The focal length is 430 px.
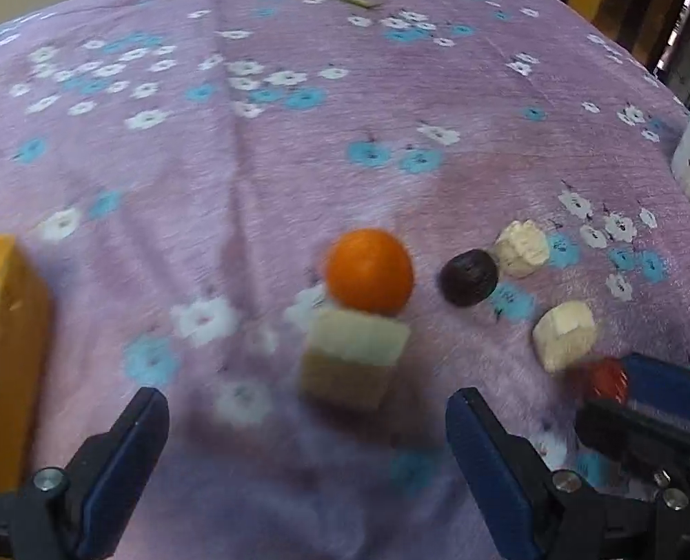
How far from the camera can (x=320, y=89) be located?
0.854ft

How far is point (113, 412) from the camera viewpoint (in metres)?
0.137

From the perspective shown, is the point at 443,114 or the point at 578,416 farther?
the point at 443,114

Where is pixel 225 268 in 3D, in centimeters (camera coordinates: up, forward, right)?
(0.5, 17.1, -4.9)

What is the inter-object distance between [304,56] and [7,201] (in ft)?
0.758

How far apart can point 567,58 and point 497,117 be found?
7.79 inches

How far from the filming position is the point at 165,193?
195mm

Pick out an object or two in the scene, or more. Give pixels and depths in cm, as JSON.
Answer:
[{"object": "tablecloth", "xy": [243, 189], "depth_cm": 20.0}, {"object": "pale block", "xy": [352, 358], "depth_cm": 13.2}, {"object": "orange", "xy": [369, 271], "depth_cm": 15.1}]

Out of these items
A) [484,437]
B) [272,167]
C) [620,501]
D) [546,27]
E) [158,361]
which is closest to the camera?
[620,501]

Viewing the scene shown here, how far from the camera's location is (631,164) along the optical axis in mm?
262

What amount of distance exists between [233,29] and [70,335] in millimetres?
290

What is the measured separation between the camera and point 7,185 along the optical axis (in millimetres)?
195

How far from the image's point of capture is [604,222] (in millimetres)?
221

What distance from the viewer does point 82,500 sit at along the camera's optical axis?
0.061 meters

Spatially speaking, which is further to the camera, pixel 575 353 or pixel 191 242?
pixel 191 242

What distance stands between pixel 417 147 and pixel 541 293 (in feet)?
0.349

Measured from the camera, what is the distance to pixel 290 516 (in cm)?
12.6

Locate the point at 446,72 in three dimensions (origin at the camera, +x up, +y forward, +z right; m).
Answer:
(0.159, 0.293, 0.081)
